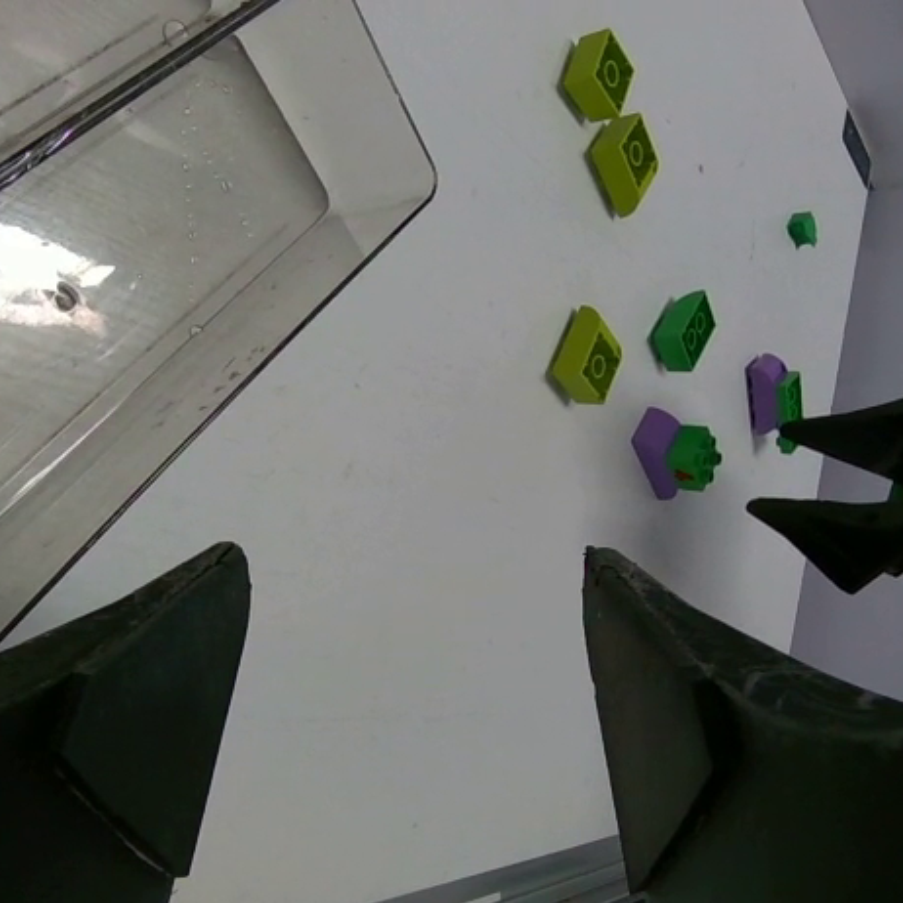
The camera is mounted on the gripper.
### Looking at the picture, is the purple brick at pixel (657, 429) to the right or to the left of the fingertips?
right

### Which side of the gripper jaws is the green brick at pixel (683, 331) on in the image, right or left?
right

